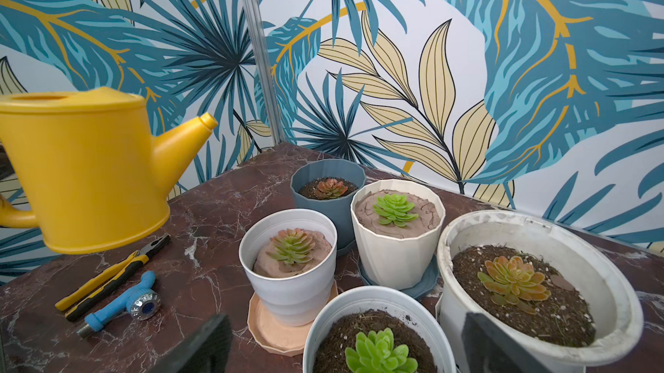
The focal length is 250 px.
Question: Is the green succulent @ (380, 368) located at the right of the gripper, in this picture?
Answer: Yep.

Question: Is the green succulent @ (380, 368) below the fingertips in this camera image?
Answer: Yep.

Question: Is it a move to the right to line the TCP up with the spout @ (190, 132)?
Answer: Nope.

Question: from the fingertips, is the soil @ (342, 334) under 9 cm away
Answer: Nope.

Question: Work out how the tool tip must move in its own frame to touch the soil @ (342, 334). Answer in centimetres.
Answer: Left 0.4 cm, down 16.0 cm and forward 10.5 cm.

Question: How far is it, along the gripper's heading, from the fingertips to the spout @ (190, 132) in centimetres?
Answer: 18.5 cm.

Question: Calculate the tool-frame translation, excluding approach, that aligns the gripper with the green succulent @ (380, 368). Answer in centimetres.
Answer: Right 2.8 cm and down 13.2 cm.

